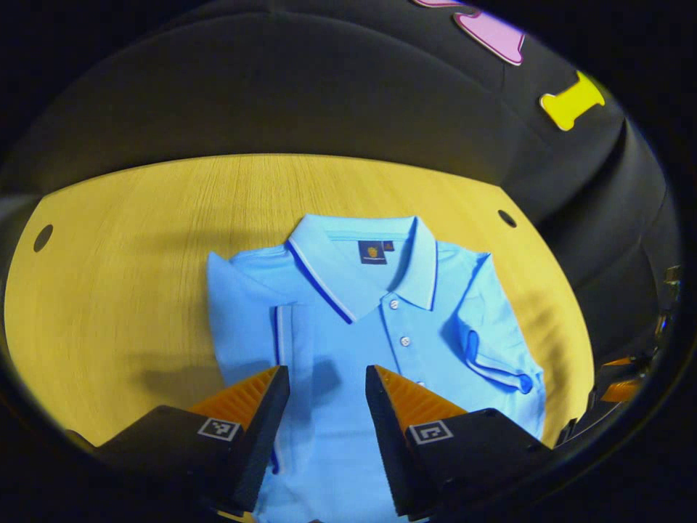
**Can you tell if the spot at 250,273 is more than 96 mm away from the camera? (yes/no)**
yes

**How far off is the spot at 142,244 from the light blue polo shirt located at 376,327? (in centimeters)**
24.8 cm

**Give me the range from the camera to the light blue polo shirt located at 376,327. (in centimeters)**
18.5 cm

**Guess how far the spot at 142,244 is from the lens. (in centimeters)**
16.7 cm

